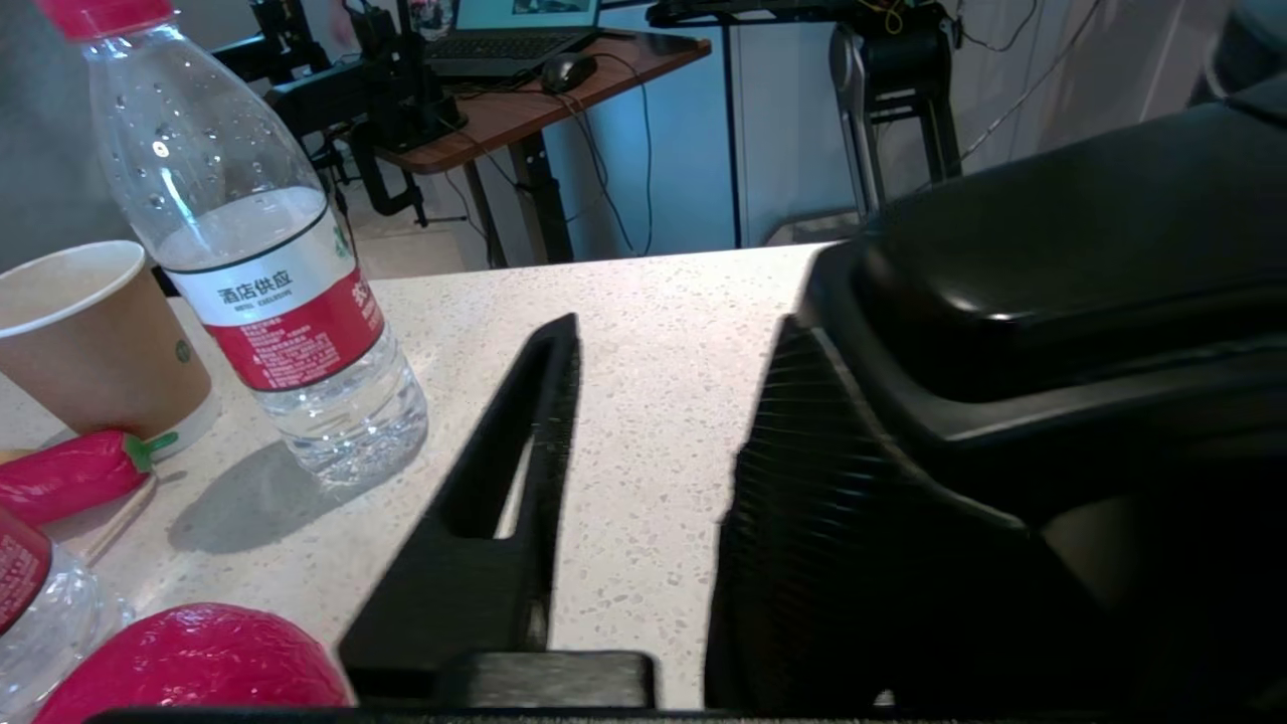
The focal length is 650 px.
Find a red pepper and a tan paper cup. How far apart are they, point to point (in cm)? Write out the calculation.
Red pepper: at (77, 474), depth ≈ 29.3 cm
Tan paper cup: at (101, 358), depth ≈ 29.4 cm
Gap across the image ≈ 5.4 cm
Depth gap = 29.4 - 29.3 = 0.1 cm
Straight-line distance = √(gap across the image² + depth gap²) = √(5.4² + 0.1²) = 5.4 cm
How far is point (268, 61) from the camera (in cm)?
101.5
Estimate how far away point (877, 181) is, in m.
1.143
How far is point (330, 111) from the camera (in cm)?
76.6
